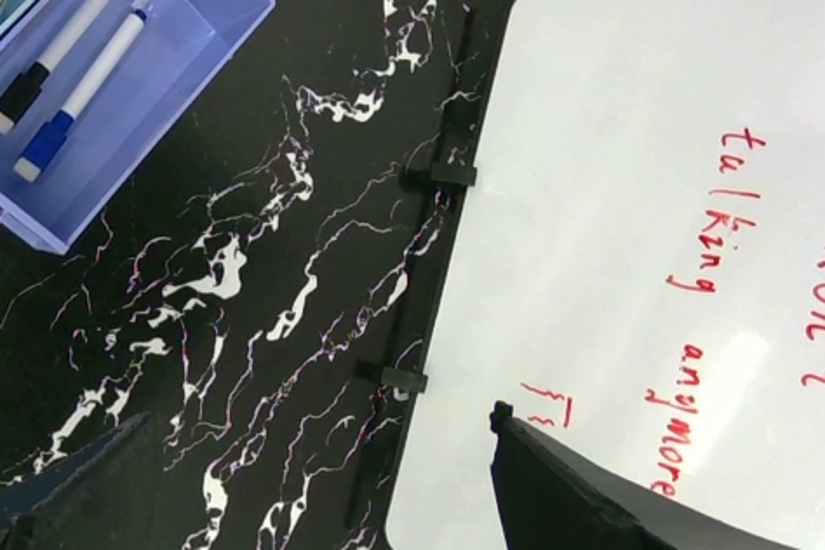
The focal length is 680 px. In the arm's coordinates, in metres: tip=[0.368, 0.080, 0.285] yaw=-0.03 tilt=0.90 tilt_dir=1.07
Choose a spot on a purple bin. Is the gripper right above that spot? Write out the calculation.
Purple bin: pixel (176, 56)
Spot straight below the gripper: (86, 337)
Offset right in the image ~ 0.053 m
Offset up in the image ~ 0.160 m
Image right, in the arm's axes = (cos(yaw), sin(yaw)) = (cos(-0.03), sin(-0.03)) = (1.000, -0.030)
Image up, in the arm's axes = (-sin(yaw), cos(yaw)) = (0.030, 1.000)
Move = offset right * image right + offset up * image up = 0.053 * (1.000, -0.030) + 0.160 * (0.030, 1.000) = (0.058, 0.158) m
New position = tip + move = (0.368, 0.080) + (0.058, 0.158) = (0.426, 0.238) m
Length of the move = sqrt(0.058**2 + 0.158**2) = 0.168 m
Lined up (within 0.02 m)? 0.168 >= 0.02, so no
